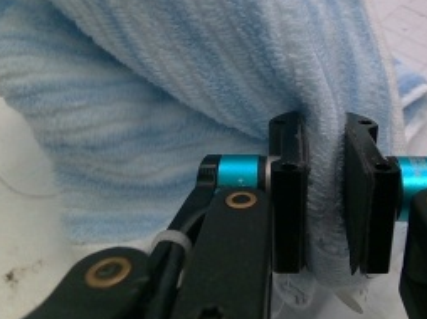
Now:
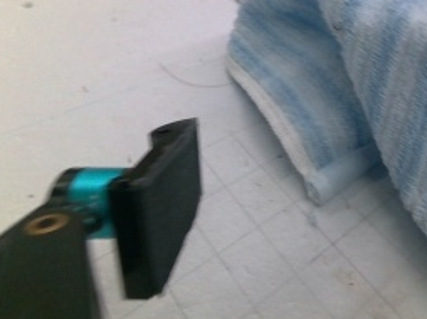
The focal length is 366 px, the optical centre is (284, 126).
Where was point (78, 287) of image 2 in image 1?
on the gripper
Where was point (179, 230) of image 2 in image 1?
on the gripper
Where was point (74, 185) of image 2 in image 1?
on the gripper
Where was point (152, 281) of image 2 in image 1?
on the gripper
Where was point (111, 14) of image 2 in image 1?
out of view
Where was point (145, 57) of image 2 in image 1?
out of view
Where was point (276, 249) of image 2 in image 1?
out of view
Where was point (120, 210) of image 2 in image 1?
on the gripper
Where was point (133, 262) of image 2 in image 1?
on the gripper
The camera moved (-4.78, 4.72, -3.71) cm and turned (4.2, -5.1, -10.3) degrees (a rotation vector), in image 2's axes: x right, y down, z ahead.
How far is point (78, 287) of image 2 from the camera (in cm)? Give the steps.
Same point in image 1: it moves with the camera, so can't triangulate
Depth ~ 5.1 cm
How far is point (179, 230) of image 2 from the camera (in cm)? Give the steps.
Same point in image 1: it moves with the camera, so can't triangulate
Depth ~ 7.9 cm
